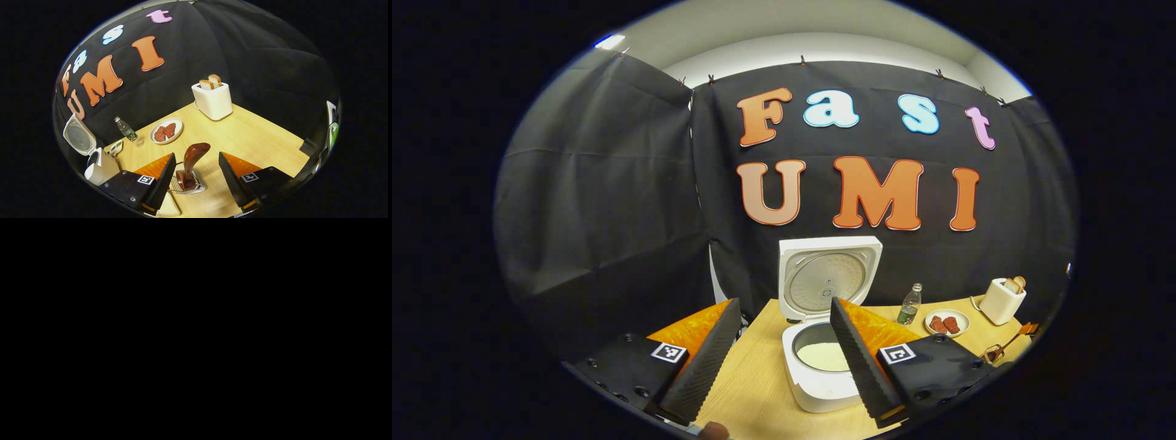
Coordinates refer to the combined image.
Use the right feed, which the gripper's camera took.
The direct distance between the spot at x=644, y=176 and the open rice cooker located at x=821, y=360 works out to 924 mm.
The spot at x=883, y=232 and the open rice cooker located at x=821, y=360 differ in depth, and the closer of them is the open rice cooker located at x=821, y=360.
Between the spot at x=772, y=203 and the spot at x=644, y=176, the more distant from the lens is the spot at x=772, y=203.
